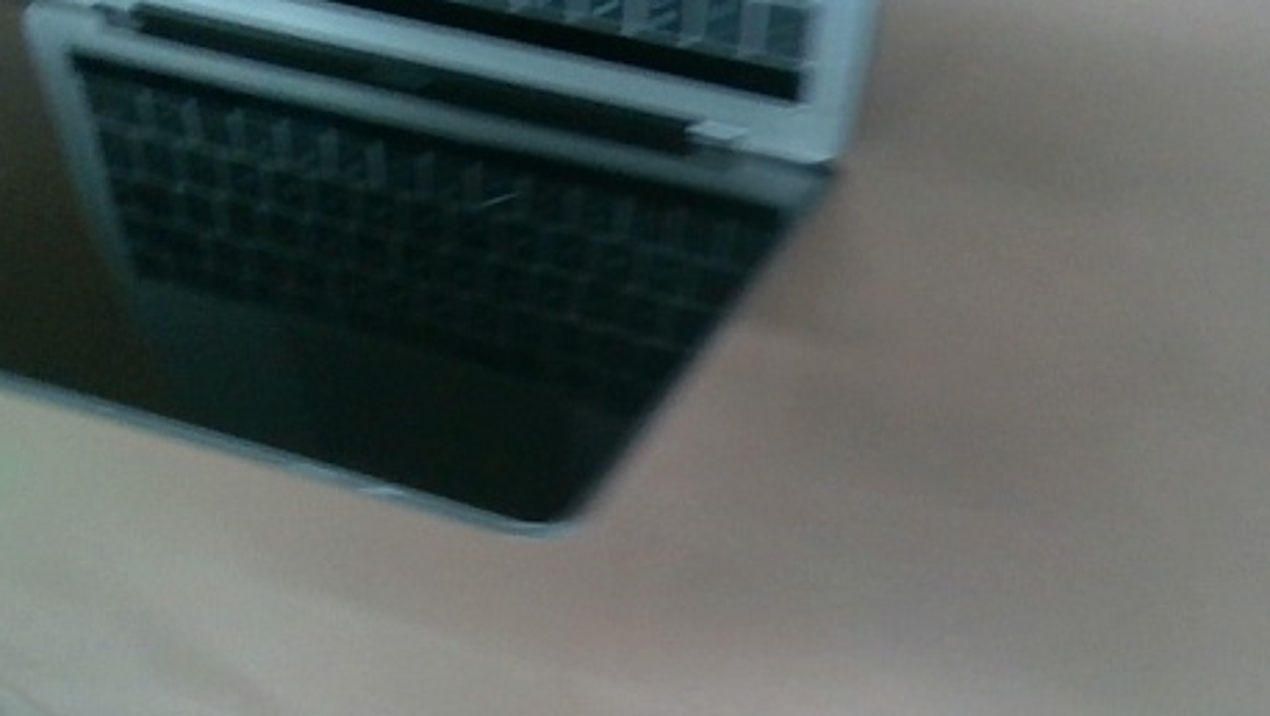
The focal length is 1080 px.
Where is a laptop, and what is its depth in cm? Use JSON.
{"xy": [442, 140], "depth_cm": 32.5}
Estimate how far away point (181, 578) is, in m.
0.541
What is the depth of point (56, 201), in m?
0.255
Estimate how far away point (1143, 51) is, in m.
0.302
